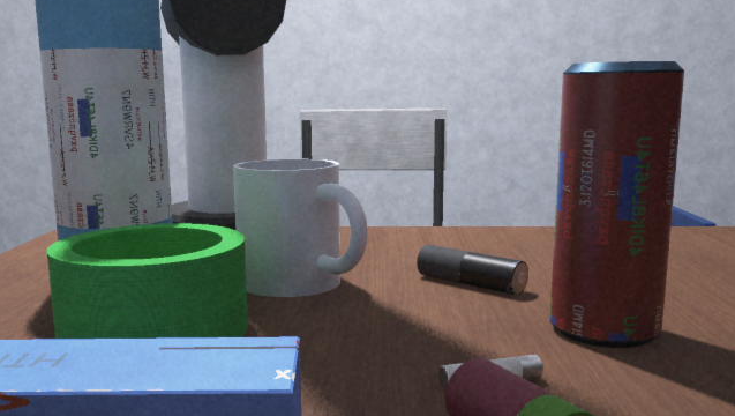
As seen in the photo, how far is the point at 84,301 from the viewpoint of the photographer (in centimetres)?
31.2

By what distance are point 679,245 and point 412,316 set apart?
0.28 m

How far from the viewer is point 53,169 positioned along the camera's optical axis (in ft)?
1.43

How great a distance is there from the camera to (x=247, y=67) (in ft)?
1.65

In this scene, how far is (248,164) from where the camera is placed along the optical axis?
1.500ft

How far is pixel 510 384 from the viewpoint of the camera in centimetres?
23.9

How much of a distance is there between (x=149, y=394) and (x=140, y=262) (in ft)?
0.40

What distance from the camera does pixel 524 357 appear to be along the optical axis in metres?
0.30

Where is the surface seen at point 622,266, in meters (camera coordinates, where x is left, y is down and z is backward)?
(-0.118, 0.027, -0.332)

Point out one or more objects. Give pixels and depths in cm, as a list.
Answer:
- mug (295, 225): 41.6 cm
- can (615, 200): 32.8 cm

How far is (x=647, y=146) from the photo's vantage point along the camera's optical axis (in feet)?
1.06

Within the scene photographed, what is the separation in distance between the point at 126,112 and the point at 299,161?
116 mm

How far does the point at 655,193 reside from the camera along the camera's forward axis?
0.33 metres

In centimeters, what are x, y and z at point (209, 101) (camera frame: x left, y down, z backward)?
(11.4, -7.7, -49.7)

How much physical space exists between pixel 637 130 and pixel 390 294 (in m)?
0.17
